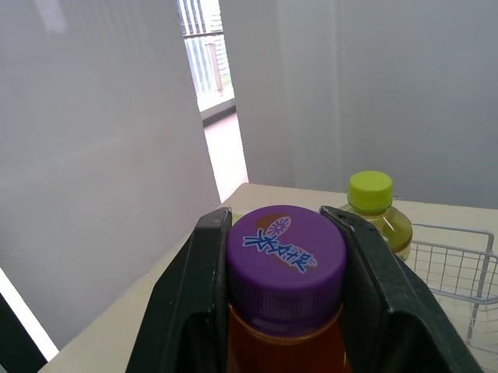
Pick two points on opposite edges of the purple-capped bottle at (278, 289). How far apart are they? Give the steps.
Actual span ≈ 2.6 cm
Edges: (229, 290), (341, 288)
Apparent span = √((341 - 229)² + (290 - 288)²) = 112 px
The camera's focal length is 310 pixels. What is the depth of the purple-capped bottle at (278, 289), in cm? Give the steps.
Depth = focal length · actual span / apparent span = 310 · 2.6 / 112 = 7.2 cm
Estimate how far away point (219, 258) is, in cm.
6.8
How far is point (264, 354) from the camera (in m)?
0.076
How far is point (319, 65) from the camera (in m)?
0.852
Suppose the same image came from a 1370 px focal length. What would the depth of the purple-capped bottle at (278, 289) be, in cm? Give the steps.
Depth = focal length · actual span / apparent span = 1370 · 2.6 / 112 = 31.8 cm
